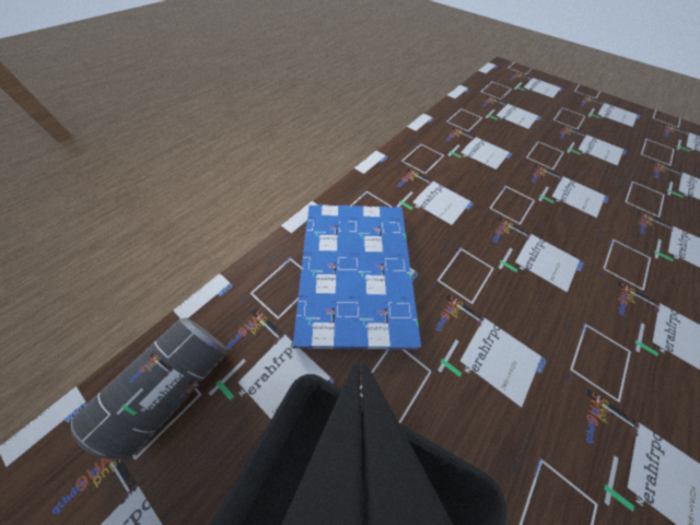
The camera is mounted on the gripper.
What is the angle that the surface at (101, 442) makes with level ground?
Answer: About 32 deg
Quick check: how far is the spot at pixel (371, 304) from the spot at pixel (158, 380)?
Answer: About 9.5 inches
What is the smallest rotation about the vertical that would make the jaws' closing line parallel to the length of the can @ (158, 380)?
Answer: About 54 deg
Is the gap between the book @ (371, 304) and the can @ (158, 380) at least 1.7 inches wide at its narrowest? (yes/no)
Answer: Yes
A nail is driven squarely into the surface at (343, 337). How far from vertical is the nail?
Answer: About 0 deg
